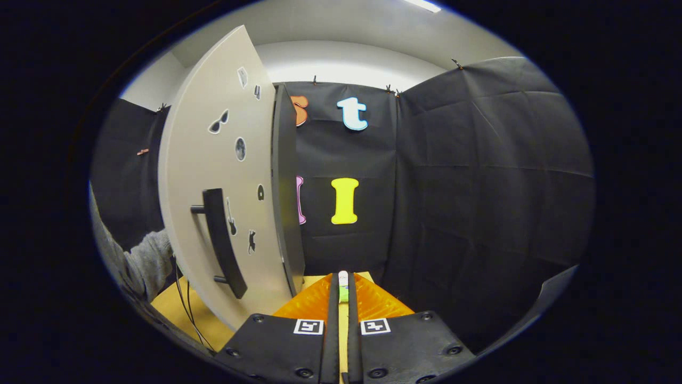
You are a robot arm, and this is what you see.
nearer of the spot at x=305, y=156 and the open grey cabinet door at x=213, y=160: The open grey cabinet door at x=213, y=160.
distance camera to the spot at x=337, y=269: 1.068 m.
distance from camera to the spot at x=205, y=129: 0.131 m.
Distance (the spot at x=474, y=225, the open grey cabinet door at x=213, y=160): 0.864 m.
sensor-to-spot at x=263, y=287 distance: 0.261 m.
camera depth of the spot at x=438, y=296: 0.695 m.
the spot at x=474, y=225/the spot at x=378, y=241 closer to camera: The spot at x=474, y=225.
Euclidean the spot at x=438, y=296–the spot at x=205, y=129: 1.153 m.
